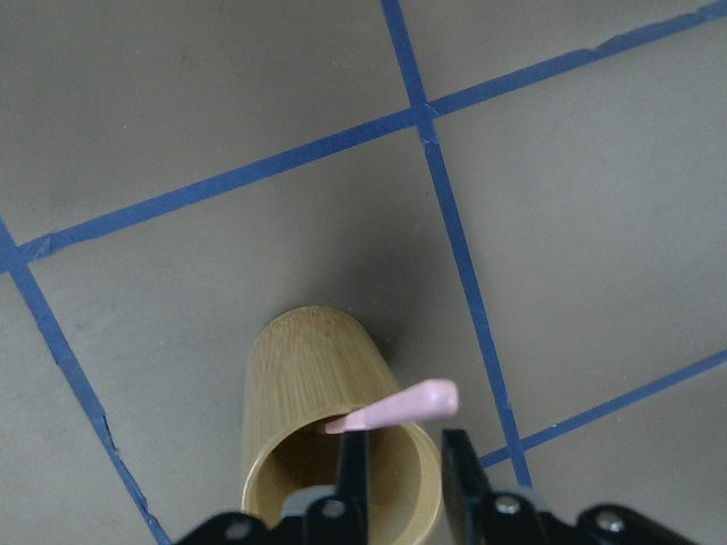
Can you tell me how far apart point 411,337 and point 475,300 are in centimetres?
4.7

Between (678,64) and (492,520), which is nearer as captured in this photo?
(492,520)

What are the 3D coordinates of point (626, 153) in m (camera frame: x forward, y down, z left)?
(0.333, -0.073, -0.163)

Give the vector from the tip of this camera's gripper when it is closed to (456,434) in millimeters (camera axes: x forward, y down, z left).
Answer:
(-7, -12, -14)

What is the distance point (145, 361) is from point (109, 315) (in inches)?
1.33

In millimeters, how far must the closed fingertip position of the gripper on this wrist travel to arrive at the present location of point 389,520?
91

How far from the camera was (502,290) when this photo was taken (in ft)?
1.11

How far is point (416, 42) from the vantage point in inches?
11.49

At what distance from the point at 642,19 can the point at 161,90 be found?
281 mm

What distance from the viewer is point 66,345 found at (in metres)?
0.29

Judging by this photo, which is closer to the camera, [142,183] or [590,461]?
[142,183]

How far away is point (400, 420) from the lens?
141 mm

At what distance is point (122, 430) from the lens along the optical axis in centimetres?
31.1

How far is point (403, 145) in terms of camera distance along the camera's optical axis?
304mm

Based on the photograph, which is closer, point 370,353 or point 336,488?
point 336,488

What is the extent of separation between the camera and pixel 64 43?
0.26 meters

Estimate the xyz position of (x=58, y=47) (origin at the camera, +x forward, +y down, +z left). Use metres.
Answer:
(0.259, -0.110, 0.154)

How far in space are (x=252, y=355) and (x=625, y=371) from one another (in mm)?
260

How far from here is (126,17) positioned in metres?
0.26

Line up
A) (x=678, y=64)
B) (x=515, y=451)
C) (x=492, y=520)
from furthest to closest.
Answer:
(x=515, y=451)
(x=678, y=64)
(x=492, y=520)

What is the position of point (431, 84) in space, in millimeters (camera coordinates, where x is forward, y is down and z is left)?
(299, -105, -35)

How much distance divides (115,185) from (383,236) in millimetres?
150

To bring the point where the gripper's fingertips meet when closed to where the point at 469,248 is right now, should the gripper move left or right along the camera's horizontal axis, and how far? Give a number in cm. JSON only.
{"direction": "right", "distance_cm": 5.1}

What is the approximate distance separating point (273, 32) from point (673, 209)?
0.28 m

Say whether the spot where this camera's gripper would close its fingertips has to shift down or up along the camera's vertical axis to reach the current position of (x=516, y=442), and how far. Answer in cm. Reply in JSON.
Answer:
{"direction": "down", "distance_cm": 6.2}

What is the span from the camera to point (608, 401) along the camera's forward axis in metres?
0.38

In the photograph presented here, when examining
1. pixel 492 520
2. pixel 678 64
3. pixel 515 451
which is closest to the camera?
pixel 492 520
